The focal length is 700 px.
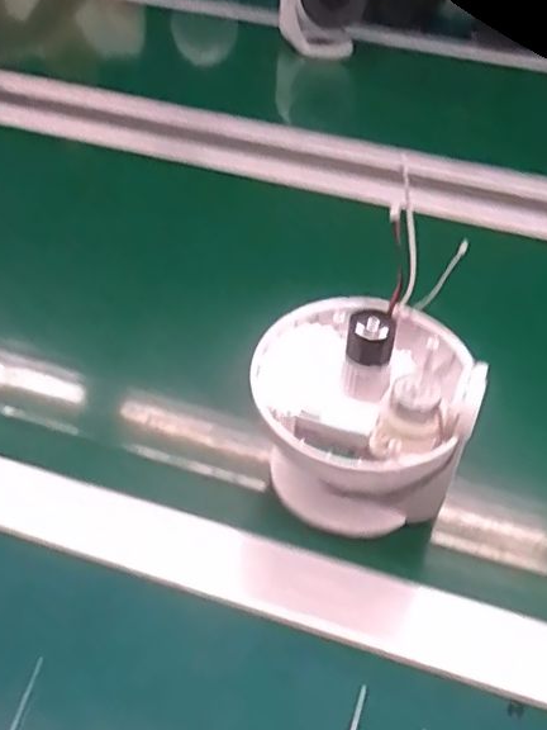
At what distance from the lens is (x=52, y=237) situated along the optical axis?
4.247ft

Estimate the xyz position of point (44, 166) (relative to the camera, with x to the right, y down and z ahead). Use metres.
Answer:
(-0.364, -0.316, 1.137)

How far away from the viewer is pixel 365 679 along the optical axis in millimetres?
316

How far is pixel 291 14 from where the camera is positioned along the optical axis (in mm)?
1030

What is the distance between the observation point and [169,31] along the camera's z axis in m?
1.394

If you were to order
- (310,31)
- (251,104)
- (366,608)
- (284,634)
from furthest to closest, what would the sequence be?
(251,104), (310,31), (366,608), (284,634)

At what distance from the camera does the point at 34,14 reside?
1.682 meters

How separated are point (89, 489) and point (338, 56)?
2.927 ft

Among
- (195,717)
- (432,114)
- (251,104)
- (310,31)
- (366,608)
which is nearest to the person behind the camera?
(195,717)

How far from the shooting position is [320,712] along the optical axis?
0.995ft

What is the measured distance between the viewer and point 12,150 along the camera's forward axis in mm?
1070

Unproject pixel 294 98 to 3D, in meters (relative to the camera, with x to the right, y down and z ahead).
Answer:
(0.034, -0.421, 1.110)

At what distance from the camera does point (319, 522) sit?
0.395 m

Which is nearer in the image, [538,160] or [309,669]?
[309,669]

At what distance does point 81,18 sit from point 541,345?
60.69 inches

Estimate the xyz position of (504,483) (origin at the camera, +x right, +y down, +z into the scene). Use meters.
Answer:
(0.299, 0.153, 0.896)

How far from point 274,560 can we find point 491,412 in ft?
1.777

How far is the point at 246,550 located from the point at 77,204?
0.987 metres

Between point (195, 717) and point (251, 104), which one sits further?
point (251, 104)

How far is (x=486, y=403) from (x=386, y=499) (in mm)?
515

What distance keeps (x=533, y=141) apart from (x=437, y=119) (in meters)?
0.178

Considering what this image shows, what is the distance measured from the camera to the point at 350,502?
38.6 centimetres

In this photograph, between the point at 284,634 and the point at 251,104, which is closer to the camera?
the point at 284,634
